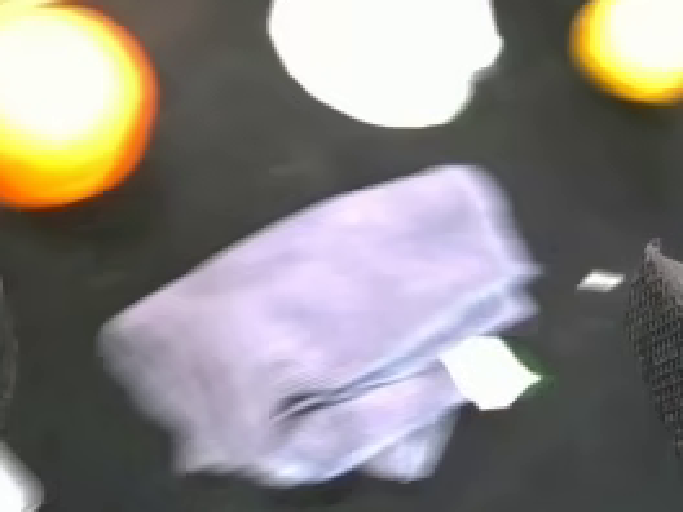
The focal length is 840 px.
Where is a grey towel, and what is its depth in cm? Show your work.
Position in the image: (278, 350)
Edges: (279, 224), (398, 480)
Apparent span = √((398 - 279)² + (480 - 224)²) = 282 px
Real span ≈ 11.7 cm
Distance from the camera = focal length × real span / apparent span = 840 × 11.7 / 282 = 34.9 cm
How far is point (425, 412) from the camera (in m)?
0.339
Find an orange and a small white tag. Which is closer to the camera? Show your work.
Orange: at (42, 84), depth ≈ 28.9 cm
Small white tag: at (485, 365), depth ≈ 36.0 cm
Comparison: 28.9 < 36.0
Closer: orange
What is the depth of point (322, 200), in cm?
39.1
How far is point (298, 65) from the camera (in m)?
0.418
